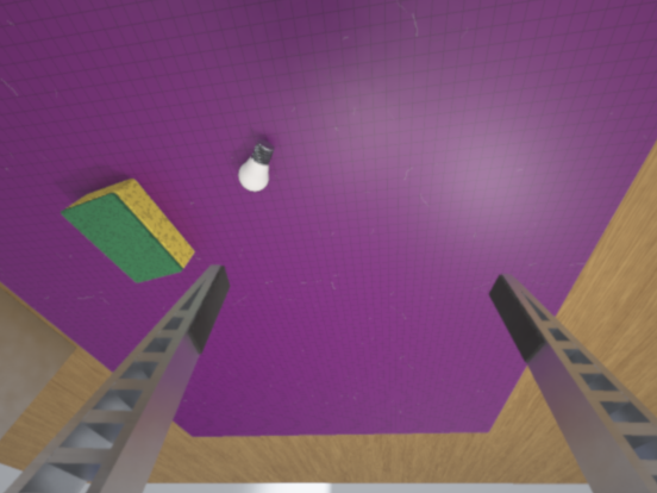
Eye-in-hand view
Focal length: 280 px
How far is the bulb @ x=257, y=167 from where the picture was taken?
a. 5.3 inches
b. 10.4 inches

b. 10.4 inches

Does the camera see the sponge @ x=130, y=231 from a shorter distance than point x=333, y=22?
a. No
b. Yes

a. No

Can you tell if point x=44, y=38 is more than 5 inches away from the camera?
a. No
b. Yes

b. Yes

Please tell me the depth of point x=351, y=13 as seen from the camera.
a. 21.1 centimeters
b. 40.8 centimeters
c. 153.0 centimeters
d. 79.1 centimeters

a. 21.1 centimeters

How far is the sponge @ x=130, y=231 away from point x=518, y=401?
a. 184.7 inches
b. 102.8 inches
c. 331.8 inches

b. 102.8 inches

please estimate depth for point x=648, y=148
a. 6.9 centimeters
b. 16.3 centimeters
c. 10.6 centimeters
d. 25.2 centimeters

d. 25.2 centimeters

